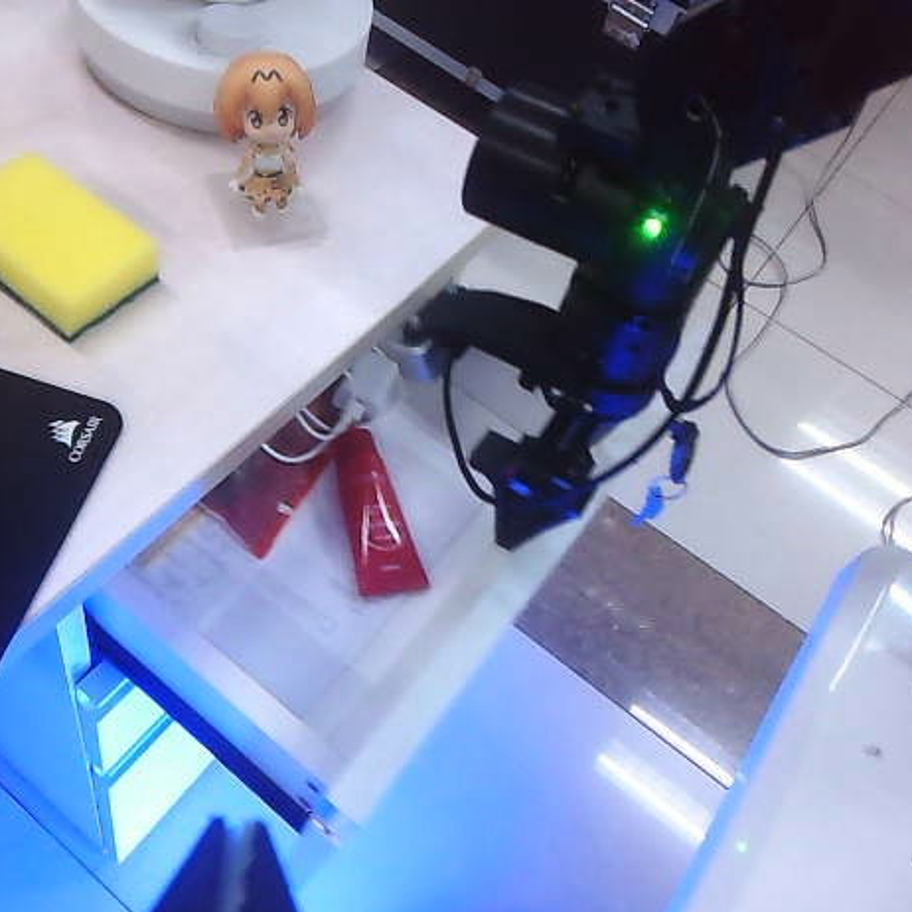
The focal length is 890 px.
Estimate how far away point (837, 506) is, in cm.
151.1
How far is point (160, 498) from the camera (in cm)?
43.8
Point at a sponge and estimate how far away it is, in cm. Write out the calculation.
Pixel: (24, 222)
Edges: (7, 290), (86, 191)
Size in pixels = sqrt((86 - 7)^2 + (290 - 191)^2) = 127 px
Real size ≈ 7.2 cm
Depth = focal length * real size / size in pixels = 890 * 7.2 / 127 = 50.5 cm
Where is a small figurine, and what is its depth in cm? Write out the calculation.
Pixel: (265, 103)
Edges: (251, 53), (288, 202)
Size in pixels = sqrt((288 - 251)^2 + (202 - 53)^2) = 154 px
Real size ≈ 8.3 cm
Depth = focal length * real size / size in pixels = 890 * 8.3 / 154 = 48.0 cm
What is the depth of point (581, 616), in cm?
131.4
